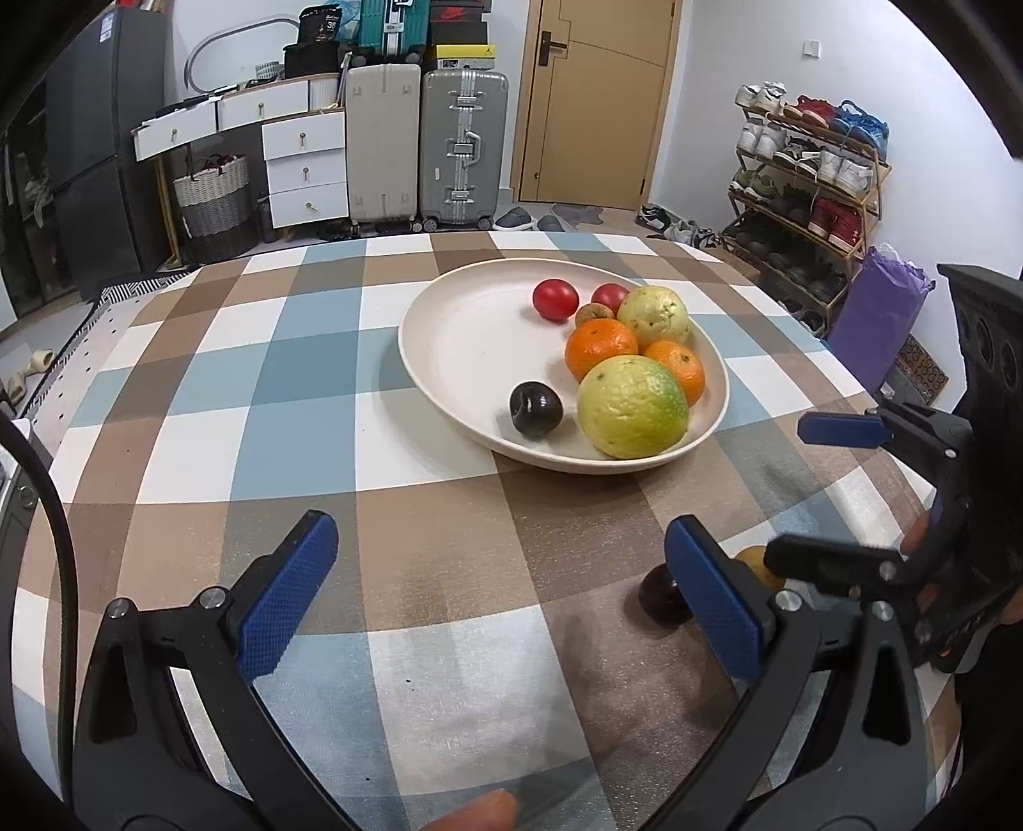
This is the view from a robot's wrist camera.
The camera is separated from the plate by 24.8 centimetres.
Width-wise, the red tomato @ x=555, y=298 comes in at 3.1 centimetres.
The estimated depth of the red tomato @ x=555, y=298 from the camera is 25.5 centimetres.
